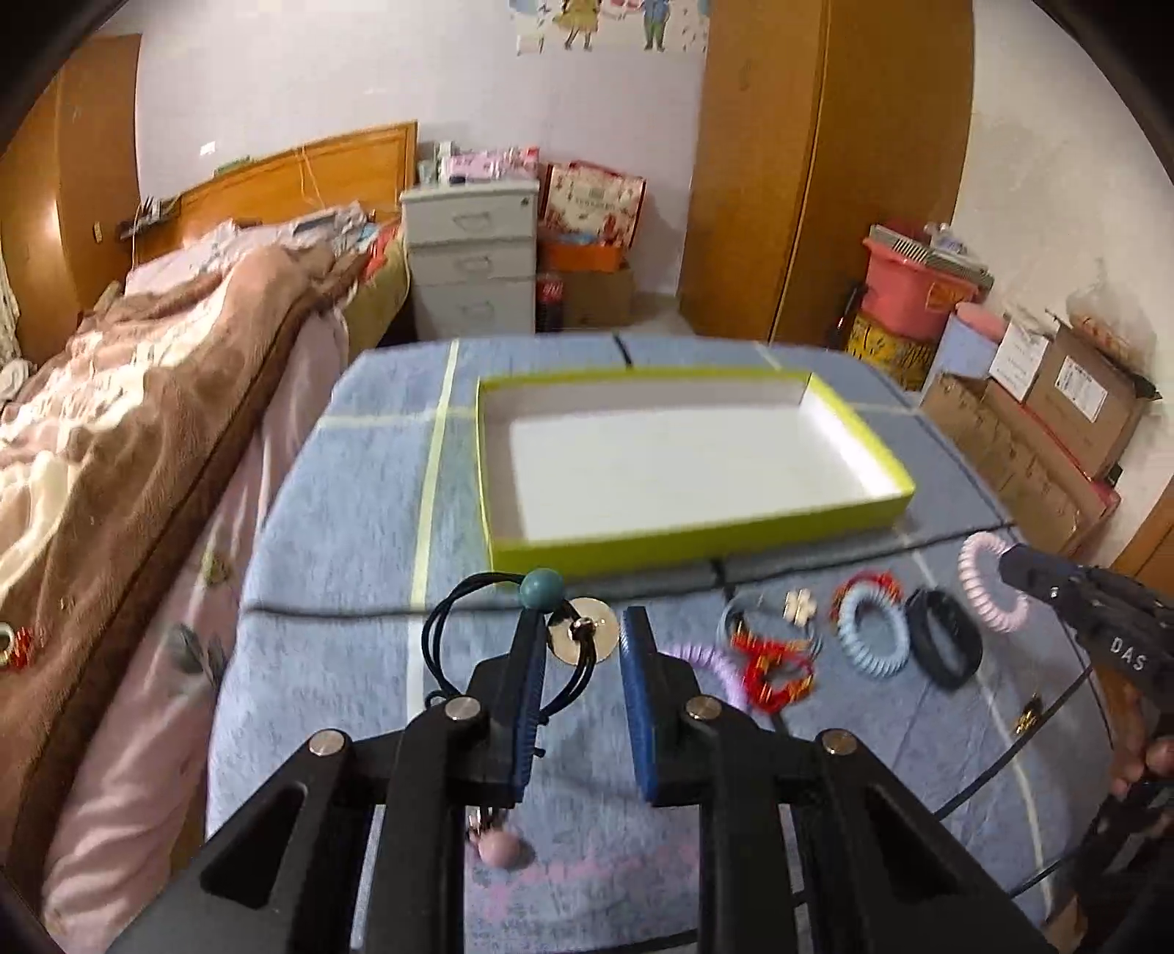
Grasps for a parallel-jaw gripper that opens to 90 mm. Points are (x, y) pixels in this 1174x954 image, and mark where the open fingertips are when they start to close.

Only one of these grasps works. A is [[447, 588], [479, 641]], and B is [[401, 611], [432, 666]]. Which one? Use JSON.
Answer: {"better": "A", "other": "misses"}

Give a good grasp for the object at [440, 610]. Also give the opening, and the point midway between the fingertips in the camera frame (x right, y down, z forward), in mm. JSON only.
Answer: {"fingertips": [[434, 568], [478, 673]], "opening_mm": 60, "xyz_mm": [-56, 50, 193]}

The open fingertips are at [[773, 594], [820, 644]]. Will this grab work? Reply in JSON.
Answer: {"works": true}

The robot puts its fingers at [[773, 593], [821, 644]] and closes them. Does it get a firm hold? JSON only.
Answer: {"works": true}

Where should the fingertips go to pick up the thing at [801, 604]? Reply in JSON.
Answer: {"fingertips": [[773, 579], [823, 658]]}

